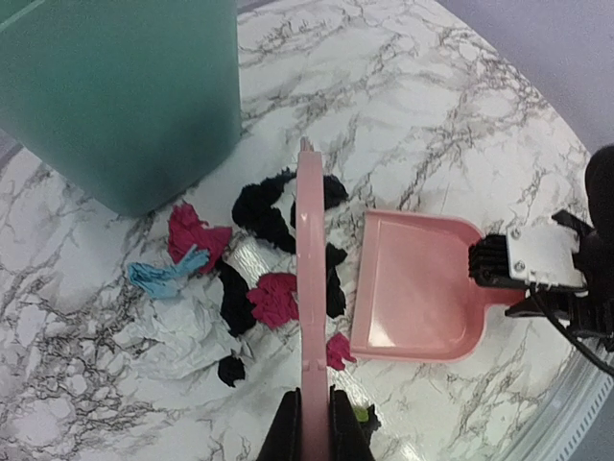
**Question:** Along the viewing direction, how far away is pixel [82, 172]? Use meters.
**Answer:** I'd estimate 0.209 m.

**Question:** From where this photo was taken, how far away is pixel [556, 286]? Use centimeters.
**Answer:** Estimated at 17.6 cm.

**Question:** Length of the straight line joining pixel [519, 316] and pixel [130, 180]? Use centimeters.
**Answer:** Looks like 38.1 cm.

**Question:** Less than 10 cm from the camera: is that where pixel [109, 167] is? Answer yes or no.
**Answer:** No

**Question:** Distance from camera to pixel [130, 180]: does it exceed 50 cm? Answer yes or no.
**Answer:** No

